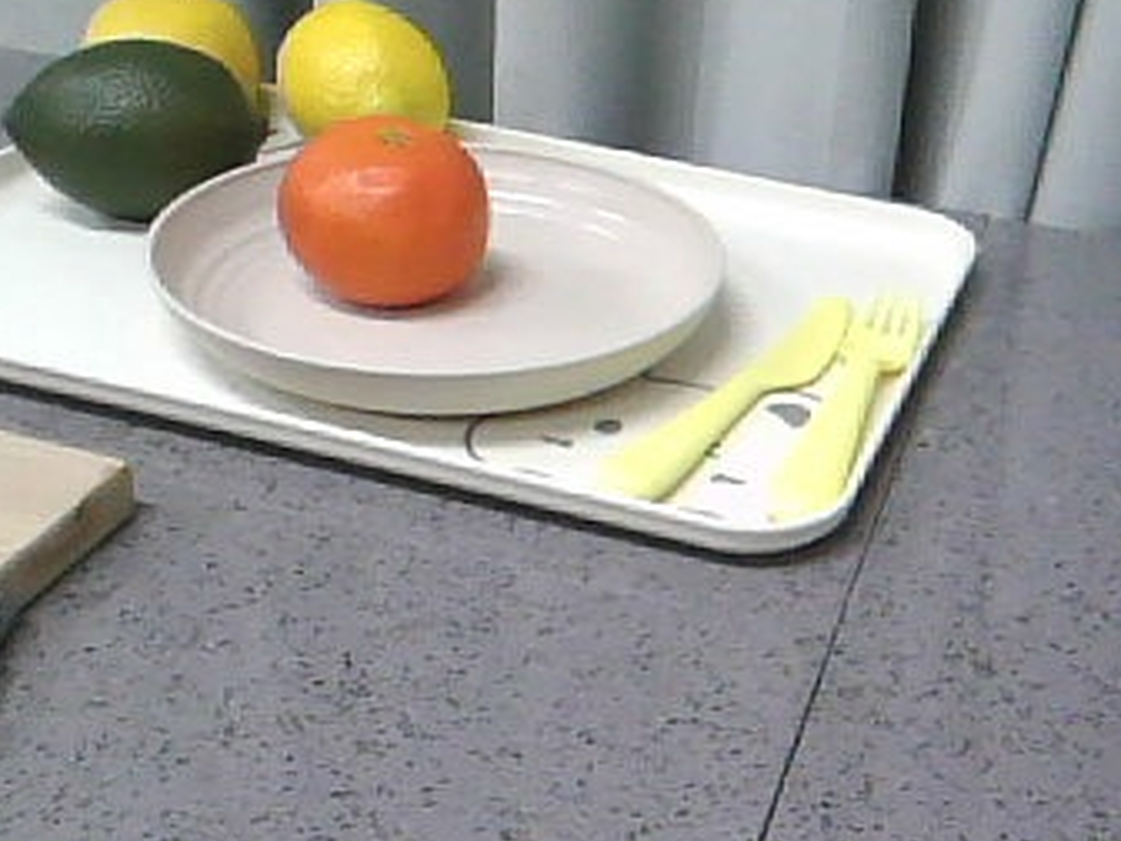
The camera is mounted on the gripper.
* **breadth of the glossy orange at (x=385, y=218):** 7.1cm
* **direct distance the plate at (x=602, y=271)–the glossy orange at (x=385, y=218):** 10.5cm
